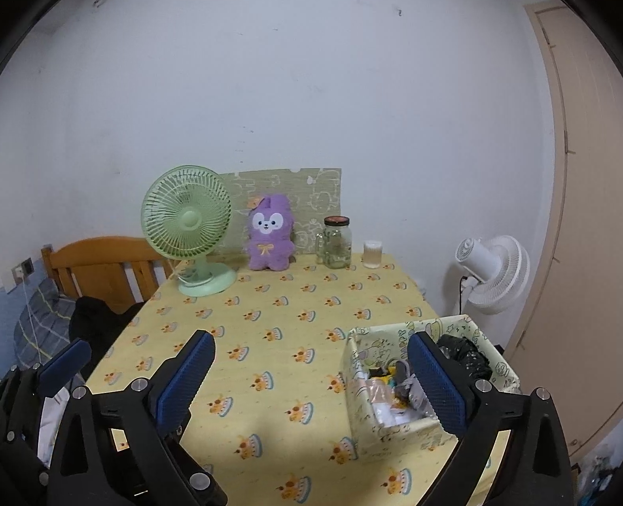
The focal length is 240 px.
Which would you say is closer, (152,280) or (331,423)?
(331,423)

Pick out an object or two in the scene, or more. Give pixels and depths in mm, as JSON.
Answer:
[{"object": "white floor fan", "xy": [492, 273], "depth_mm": 642}, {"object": "patterned storage box", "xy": [396, 431], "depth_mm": 162}]

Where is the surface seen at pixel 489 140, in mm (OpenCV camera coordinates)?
(669, -437, 667)

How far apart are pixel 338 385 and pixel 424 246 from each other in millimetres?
651

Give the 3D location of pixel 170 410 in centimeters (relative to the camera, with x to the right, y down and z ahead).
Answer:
(-4.9, 5.4, 6.1)

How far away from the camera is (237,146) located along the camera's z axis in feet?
2.194

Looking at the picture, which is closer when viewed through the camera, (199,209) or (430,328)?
(430,328)

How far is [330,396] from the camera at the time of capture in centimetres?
30.8

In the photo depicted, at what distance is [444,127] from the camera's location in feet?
2.166

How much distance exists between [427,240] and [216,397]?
0.799 meters

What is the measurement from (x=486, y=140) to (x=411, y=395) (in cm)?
90.6

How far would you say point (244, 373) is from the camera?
34.9 cm

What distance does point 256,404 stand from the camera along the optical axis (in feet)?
0.964

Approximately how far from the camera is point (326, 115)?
2.127 feet

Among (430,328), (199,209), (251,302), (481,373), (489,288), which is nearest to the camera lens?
(481,373)

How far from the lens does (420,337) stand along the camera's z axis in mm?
104

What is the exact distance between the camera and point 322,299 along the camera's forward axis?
0.551 metres

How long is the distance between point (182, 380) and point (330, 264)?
0.643 meters
